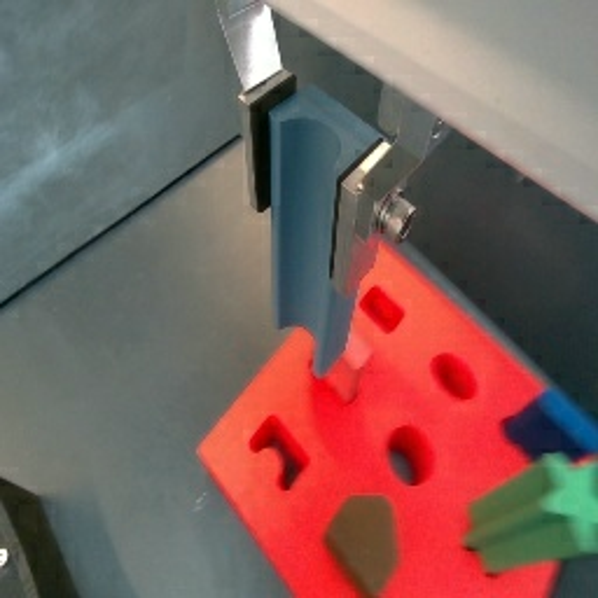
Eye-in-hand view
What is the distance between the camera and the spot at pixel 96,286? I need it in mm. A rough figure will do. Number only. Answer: 401
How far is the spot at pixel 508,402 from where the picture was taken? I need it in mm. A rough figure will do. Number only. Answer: 304
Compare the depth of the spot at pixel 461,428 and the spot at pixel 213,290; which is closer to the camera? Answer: spot at pixel 461,428
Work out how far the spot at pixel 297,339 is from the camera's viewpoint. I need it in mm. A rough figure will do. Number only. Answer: 324
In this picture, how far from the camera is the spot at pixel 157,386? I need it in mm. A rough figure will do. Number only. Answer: 355
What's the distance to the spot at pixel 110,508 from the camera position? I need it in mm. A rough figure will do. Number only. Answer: 309
